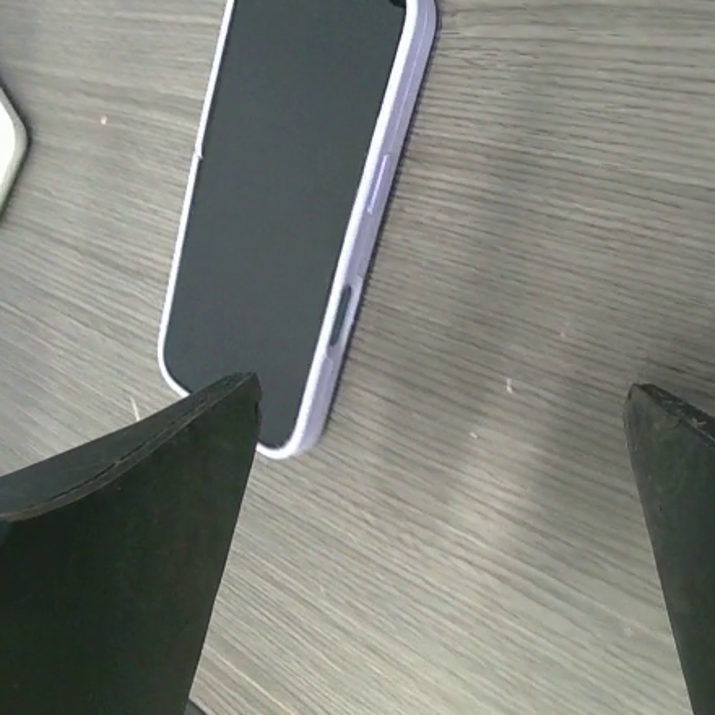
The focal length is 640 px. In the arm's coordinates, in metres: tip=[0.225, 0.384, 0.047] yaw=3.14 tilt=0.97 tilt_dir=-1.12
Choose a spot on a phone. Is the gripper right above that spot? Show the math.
Phone: pixel (327, 33)
Going straight down, the gripper lands at: (496, 387)
Offset right in the picture ≈ -0.047 m
Offset up in the picture ≈ 0.100 m
Picture right, in the arm's axes = (cos(yaw), sin(yaw)) = (cos(3.14), sin(3.14)) = (-1.000, 0.002)
Picture up, in the arm's axes = (-sin(yaw), cos(yaw)) = (-0.002, -1.000)
Move = offset right × picture right + offset up × picture up = -0.047 × (-1.000, 0.002) + 0.100 × (-0.002, -1.000) = (0.047, -0.100) m
Target = tip + move = (0.225, 0.384) + (0.047, -0.100) = (0.272, 0.284) m
Distance to move = √(0.047² + (-0.100)²) = 0.110 m
Lined up (within 0.02 m)? 0.110 ≥ 0.02, so no
